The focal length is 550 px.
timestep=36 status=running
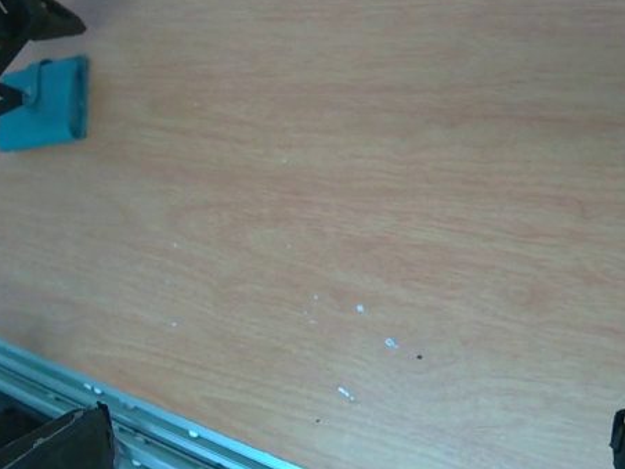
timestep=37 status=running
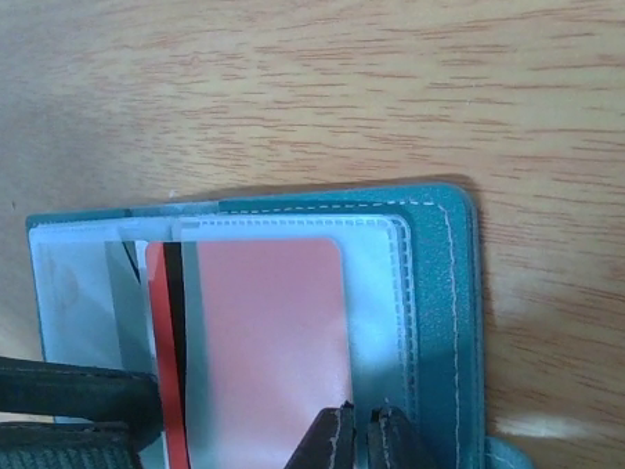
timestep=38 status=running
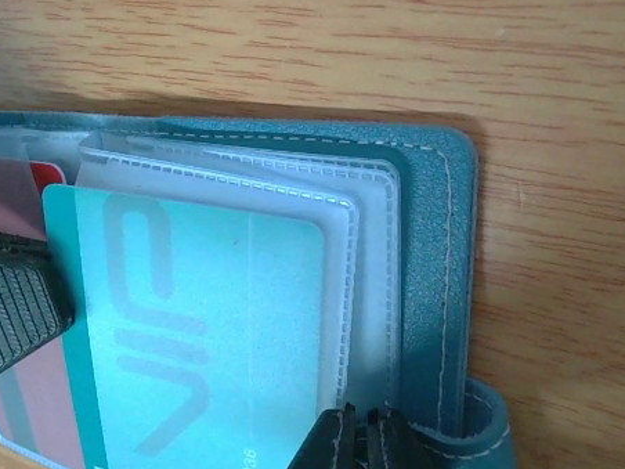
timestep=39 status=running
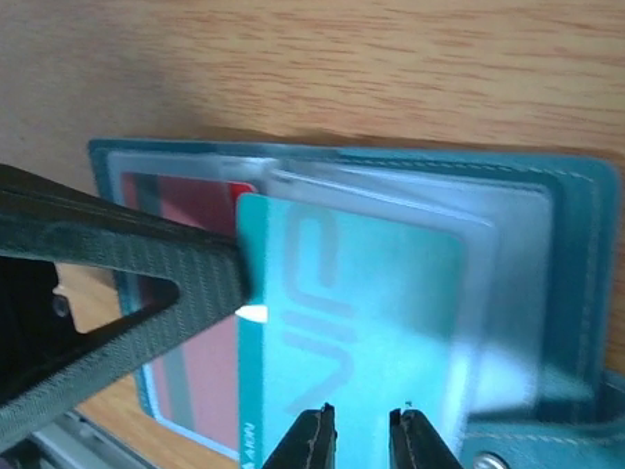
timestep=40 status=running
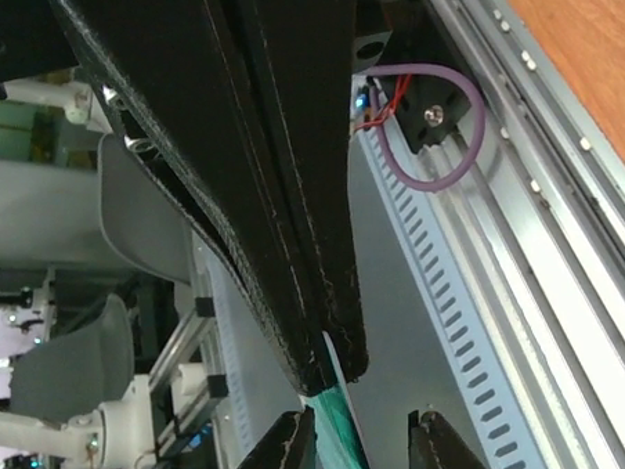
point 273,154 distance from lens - 9 cm
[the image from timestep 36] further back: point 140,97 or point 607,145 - Point 140,97
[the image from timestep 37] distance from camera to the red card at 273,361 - 11 cm
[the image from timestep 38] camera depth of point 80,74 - 12 cm
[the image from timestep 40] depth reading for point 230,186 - 9 cm
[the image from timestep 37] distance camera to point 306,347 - 10 cm
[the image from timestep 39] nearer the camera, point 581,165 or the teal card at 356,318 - Point 581,165
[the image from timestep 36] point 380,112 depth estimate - 35 cm
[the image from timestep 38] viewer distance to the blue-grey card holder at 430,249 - 8 cm
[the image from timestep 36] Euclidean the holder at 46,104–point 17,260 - 15 cm
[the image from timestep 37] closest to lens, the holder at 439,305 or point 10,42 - The holder at 439,305
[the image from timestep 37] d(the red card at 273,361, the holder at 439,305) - 4 cm
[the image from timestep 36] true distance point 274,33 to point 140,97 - 14 cm
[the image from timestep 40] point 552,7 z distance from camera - 31 cm
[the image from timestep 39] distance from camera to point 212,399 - 17 cm
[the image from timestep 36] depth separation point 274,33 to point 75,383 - 7 cm
